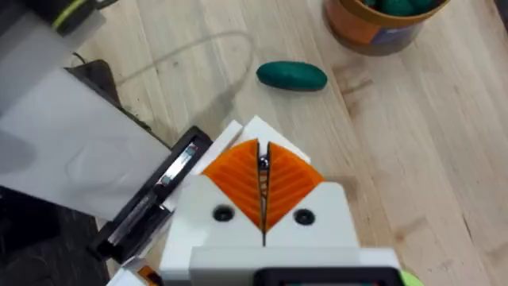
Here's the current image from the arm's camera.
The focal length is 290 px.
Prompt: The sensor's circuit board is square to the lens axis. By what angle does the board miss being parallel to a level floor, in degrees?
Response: 6

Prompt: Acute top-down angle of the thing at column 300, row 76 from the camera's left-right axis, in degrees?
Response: 6

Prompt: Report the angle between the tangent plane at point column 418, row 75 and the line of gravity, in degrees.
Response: 90

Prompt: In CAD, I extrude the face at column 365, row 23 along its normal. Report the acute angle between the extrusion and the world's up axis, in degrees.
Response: 86

